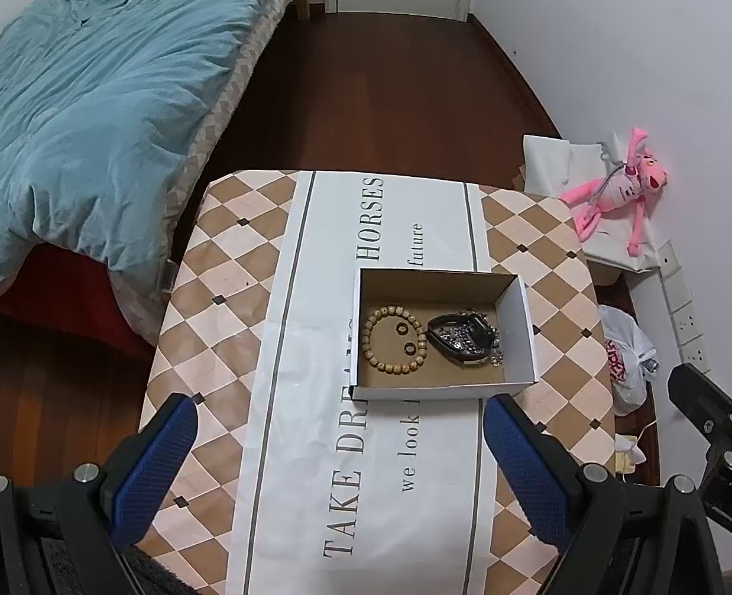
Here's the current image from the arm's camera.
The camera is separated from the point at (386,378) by 38 centimetres.
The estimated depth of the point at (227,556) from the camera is 28 centimetres.
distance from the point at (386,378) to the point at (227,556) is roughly 26 centimetres
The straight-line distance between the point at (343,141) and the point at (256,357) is 102 centimetres.
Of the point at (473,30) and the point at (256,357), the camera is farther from the point at (473,30).
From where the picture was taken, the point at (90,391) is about 74 centimetres away.
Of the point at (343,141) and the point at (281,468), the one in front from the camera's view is the point at (281,468).
